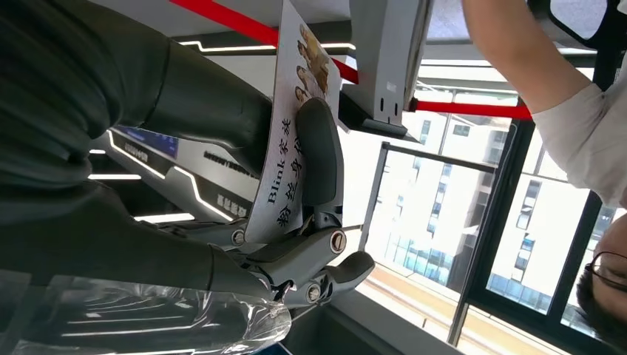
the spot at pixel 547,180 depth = 2.71 meters
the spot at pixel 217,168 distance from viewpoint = 3.86 meters
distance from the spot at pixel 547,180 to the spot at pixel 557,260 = 0.67 meters
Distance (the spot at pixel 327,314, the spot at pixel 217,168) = 2.15 meters
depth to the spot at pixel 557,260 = 2.63 meters
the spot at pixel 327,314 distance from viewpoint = 3.62 meters
